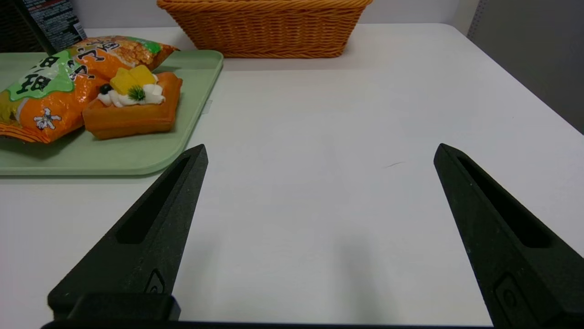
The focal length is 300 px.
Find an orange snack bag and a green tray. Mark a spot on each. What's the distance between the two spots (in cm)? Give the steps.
Orange snack bag: pixel (45, 99), depth ≈ 28.1 cm
Green tray: pixel (78, 154), depth ≈ 28.8 cm
Difference in the image plane ≈ 5.9 cm
Depth difference = 28.8 - 28.1 = 0.7 cm
Distance = sqrt(difference in the image plane^2 + depth difference^2) = sqrt(5.9^2 + 0.7^2) = 5.9 cm
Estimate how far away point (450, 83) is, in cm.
38.3
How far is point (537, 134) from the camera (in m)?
0.299
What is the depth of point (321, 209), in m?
0.233
